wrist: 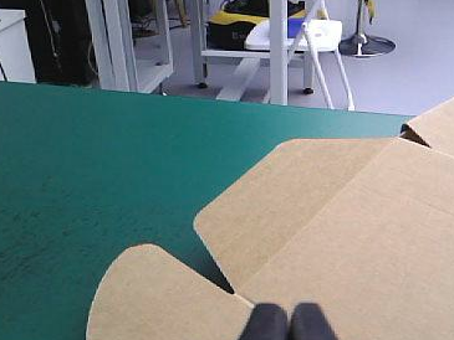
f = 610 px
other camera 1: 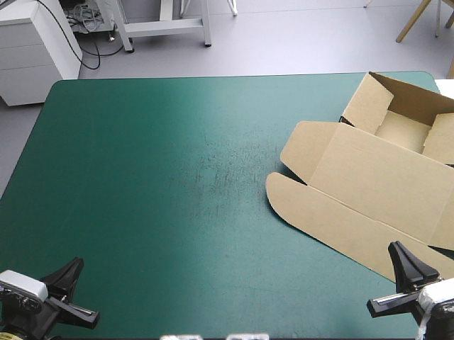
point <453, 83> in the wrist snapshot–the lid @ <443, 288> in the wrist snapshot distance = 311.5 centimetres.
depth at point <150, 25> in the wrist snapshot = 382.4 centimetres.
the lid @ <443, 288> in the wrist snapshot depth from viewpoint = 36.1 centimetres.
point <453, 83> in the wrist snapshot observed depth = 323.2 centimetres.
